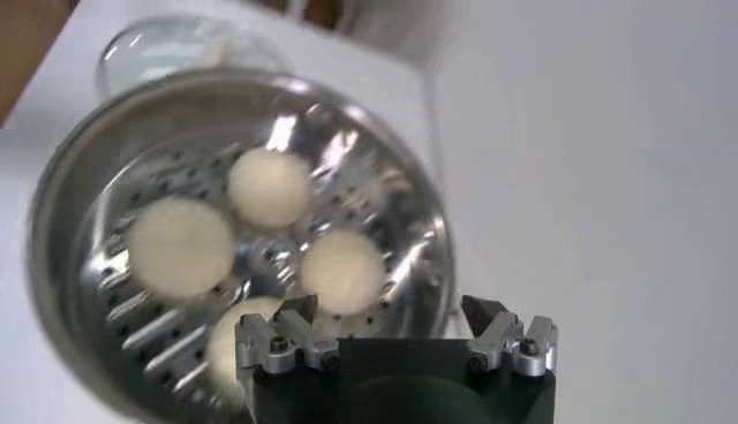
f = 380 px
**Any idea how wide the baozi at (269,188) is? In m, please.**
0.072 m

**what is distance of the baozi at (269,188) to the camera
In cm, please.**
32.1 cm

